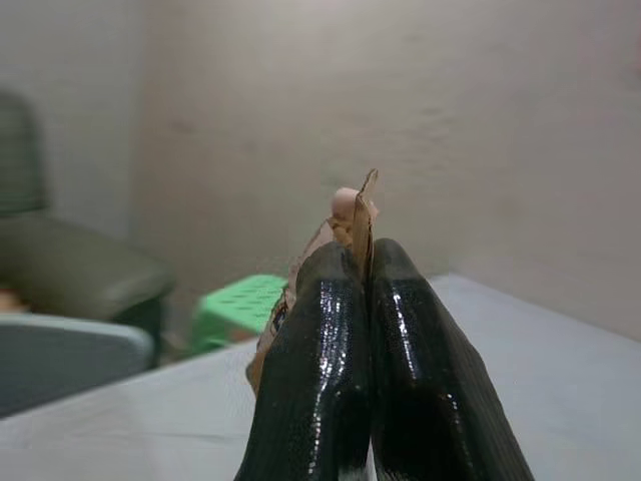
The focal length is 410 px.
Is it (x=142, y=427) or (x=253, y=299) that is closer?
(x=142, y=427)

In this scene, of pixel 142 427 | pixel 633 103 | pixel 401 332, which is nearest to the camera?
pixel 401 332

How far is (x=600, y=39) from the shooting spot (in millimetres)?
781

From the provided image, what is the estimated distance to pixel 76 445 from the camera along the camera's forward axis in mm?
235

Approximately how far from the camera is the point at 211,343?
76.4 centimetres

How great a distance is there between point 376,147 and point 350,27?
291 mm

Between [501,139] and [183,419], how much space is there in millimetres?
762

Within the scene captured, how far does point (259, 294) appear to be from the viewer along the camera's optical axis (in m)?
0.85

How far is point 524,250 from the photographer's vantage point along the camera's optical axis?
809mm

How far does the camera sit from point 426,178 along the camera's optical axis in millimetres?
861

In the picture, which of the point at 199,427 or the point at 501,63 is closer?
the point at 199,427

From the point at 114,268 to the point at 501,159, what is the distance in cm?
84.1

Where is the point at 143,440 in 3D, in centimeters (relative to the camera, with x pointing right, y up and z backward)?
(-10.9, -12.7, -25.1)

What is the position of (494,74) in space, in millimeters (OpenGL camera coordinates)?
(345, 320, -796)

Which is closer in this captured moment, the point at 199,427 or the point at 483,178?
the point at 199,427

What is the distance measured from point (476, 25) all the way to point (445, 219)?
0.39 metres

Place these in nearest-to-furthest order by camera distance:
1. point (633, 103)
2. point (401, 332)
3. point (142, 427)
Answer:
1. point (401, 332)
2. point (142, 427)
3. point (633, 103)

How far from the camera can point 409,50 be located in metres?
0.86

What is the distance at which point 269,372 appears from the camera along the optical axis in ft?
0.20

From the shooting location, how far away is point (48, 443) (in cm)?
23.2

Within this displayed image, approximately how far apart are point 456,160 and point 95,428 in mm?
766

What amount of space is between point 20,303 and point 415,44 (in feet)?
3.35

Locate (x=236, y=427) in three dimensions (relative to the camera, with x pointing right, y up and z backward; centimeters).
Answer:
(-5.7, -13.3, -28.1)
